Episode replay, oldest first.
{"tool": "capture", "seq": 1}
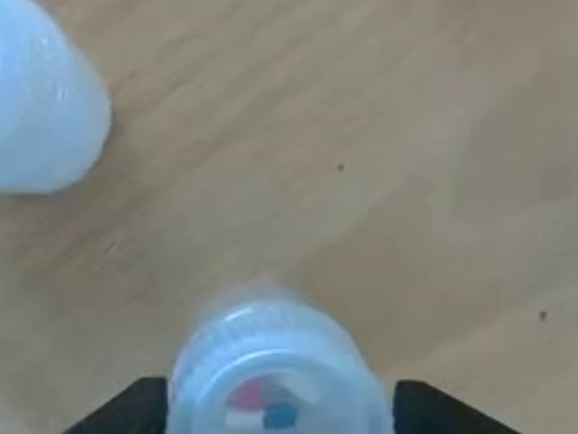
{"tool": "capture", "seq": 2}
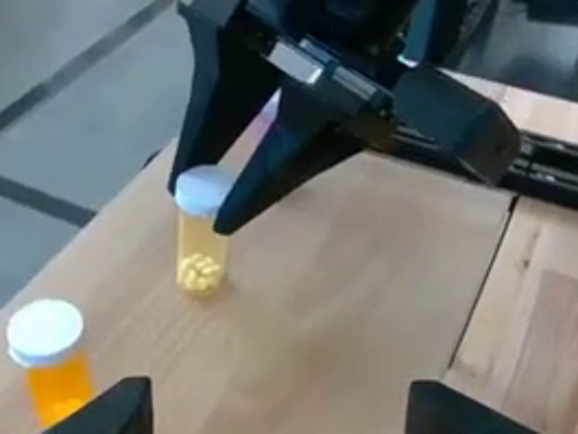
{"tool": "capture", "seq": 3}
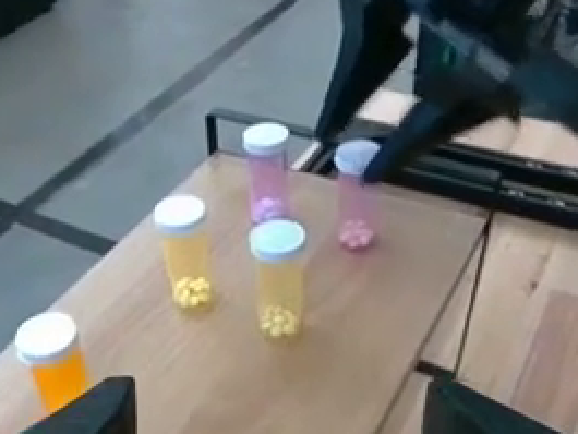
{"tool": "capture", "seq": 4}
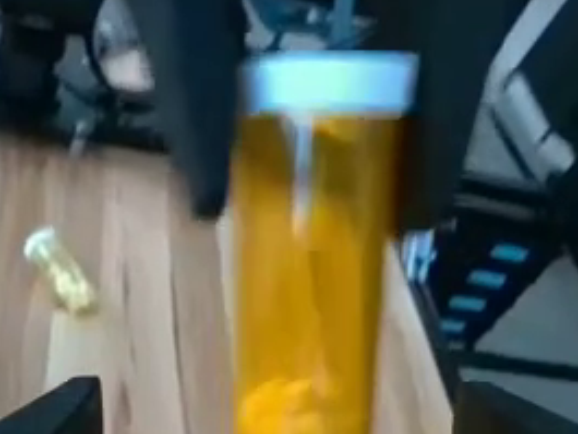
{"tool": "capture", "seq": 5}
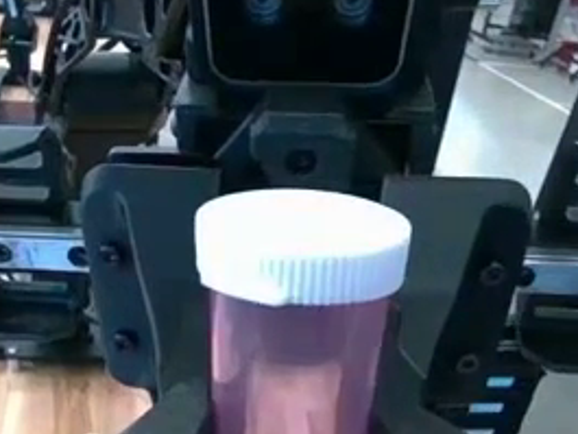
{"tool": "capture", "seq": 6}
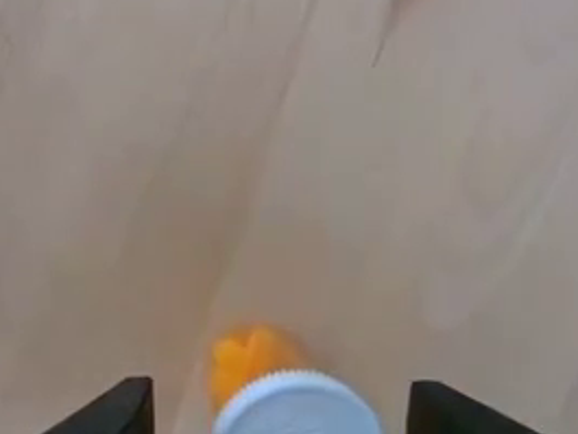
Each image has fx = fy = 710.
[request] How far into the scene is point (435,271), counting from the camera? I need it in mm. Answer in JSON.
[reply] {"answer_mm": 176}
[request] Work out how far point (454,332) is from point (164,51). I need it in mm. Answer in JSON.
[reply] {"answer_mm": 97}
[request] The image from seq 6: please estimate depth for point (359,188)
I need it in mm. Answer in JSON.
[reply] {"answer_mm": 172}
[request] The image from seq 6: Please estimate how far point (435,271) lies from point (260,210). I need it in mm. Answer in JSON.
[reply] {"answer_mm": 46}
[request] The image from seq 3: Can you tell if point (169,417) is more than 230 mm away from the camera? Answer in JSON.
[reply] {"answer": true}
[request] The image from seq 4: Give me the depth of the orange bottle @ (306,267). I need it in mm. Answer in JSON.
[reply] {"answer_mm": 102}
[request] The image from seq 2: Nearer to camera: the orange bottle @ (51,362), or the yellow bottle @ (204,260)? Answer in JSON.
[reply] {"answer": "orange bottle"}
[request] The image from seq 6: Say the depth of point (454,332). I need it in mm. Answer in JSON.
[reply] {"answer_mm": 178}
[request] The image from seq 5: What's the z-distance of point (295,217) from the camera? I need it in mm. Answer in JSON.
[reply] {"answer_mm": 96}
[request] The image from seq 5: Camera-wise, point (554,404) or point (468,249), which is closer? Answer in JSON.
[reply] {"answer": "point (468,249)"}
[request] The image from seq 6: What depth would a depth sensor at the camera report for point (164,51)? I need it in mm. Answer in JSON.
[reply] {"answer_mm": 163}
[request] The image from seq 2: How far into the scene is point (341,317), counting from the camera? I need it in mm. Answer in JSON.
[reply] {"answer_mm": 334}
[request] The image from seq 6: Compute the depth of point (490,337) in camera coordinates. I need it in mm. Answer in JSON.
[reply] {"answer_mm": 179}
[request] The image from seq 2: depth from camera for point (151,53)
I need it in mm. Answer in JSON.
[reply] {"answer_mm": 2656}
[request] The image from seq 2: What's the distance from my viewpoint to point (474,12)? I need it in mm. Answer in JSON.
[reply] {"answer_mm": 2783}
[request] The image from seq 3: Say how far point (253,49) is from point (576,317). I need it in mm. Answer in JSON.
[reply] {"answer_mm": 2683}
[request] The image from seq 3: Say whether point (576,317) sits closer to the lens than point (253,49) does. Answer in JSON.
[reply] {"answer": true}
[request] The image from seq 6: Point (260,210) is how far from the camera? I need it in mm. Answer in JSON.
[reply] {"answer_mm": 168}
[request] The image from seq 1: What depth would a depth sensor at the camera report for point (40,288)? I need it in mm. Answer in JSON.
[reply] {"answer_mm": 152}
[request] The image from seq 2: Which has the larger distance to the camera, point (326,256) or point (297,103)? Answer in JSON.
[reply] {"answer": "point (326,256)"}
